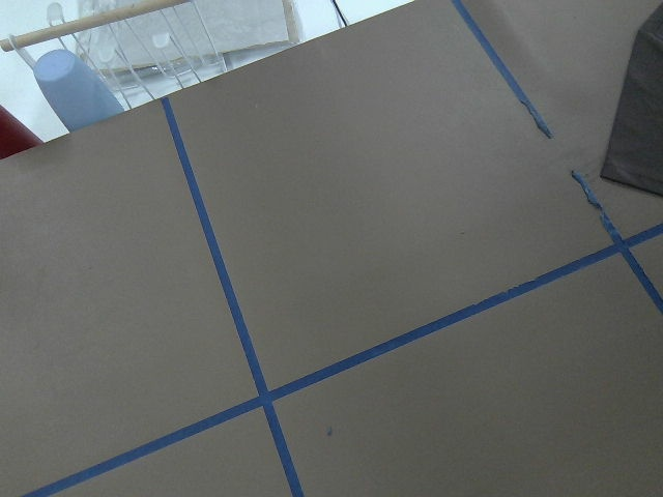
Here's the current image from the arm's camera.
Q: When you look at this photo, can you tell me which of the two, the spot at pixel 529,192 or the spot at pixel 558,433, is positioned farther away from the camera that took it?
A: The spot at pixel 529,192
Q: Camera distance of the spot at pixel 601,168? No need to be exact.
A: Approximately 54 cm
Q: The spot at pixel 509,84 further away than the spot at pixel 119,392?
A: Yep
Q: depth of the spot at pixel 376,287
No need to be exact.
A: Approximately 51 cm
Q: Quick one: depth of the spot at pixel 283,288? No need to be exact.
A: Approximately 52 cm
